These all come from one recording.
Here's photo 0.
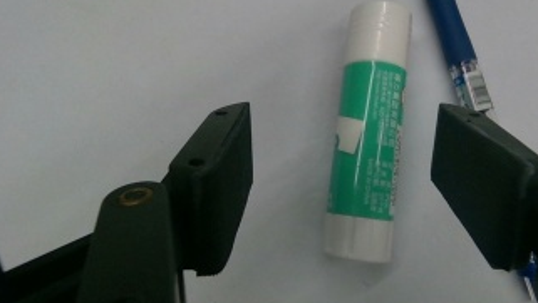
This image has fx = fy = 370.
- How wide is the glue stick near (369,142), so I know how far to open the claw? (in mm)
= 24
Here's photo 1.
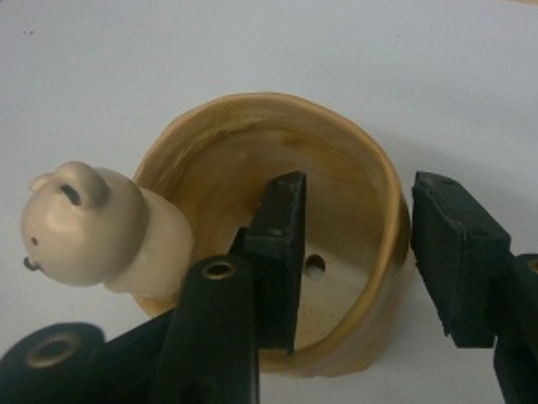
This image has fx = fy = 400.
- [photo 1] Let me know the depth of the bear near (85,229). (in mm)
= 78
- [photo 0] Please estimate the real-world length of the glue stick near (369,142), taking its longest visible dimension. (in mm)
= 97
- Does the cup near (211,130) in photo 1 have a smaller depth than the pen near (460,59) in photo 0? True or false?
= true
